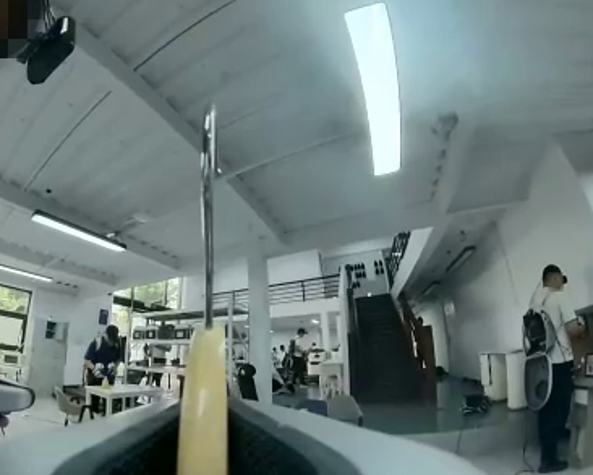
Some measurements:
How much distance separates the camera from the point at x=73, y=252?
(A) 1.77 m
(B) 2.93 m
B
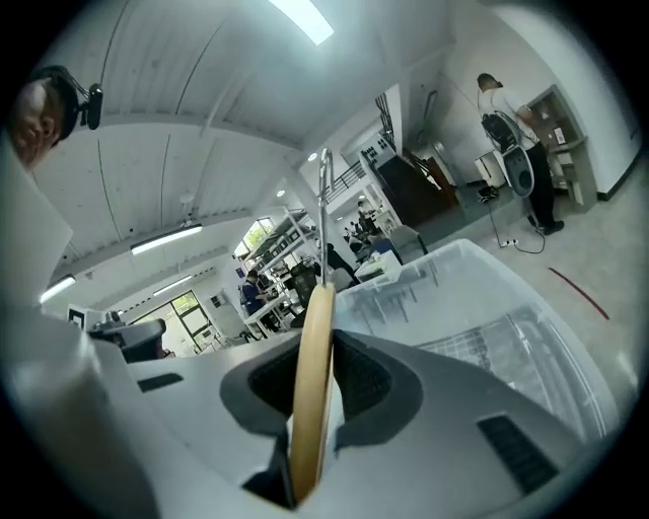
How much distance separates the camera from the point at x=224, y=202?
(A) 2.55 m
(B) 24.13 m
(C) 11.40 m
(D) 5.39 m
A
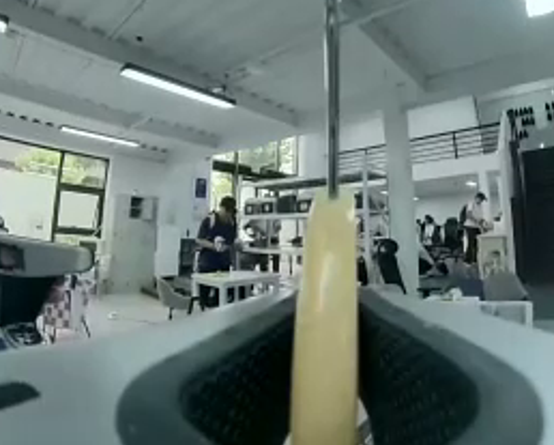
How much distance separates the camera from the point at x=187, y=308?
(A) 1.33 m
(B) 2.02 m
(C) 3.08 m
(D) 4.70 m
C
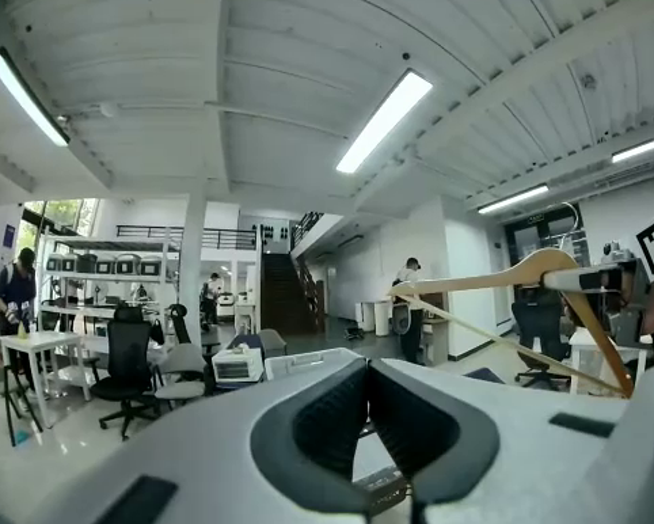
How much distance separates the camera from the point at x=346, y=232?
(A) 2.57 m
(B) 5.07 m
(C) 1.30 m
B
